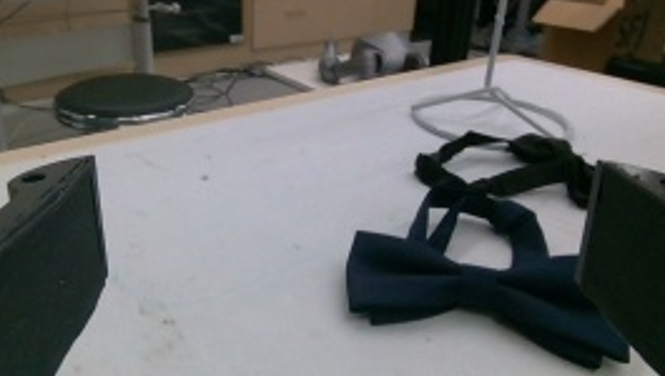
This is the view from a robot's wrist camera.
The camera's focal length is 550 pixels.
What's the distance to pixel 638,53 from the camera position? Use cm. It's about 223.7 cm away.
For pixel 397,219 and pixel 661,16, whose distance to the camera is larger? That's pixel 661,16.
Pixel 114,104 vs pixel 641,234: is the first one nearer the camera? No.
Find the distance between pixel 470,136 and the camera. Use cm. The depth is 41.8 cm.
